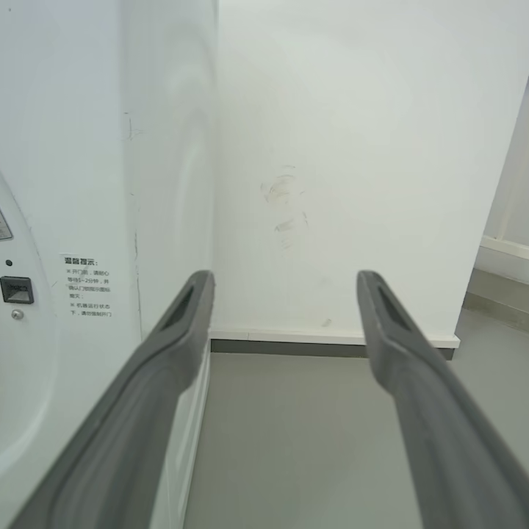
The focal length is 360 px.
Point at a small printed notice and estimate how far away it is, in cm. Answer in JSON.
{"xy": [87, 276], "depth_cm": 26.3}
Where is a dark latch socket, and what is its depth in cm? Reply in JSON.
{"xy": [15, 285], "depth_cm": 28.5}
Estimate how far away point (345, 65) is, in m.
0.784
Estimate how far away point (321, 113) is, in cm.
81.9
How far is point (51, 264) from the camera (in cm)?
25.8
